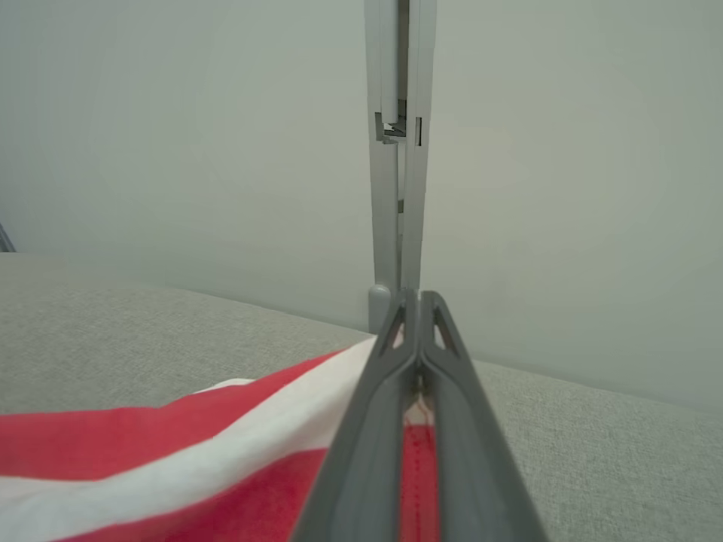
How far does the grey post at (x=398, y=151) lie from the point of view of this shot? About 501mm
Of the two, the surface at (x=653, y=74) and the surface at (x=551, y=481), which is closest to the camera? The surface at (x=551, y=481)
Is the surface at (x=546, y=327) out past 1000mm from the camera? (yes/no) No
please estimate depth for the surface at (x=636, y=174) About 391mm
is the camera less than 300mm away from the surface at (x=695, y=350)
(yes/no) No
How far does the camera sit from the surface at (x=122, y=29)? About 562mm
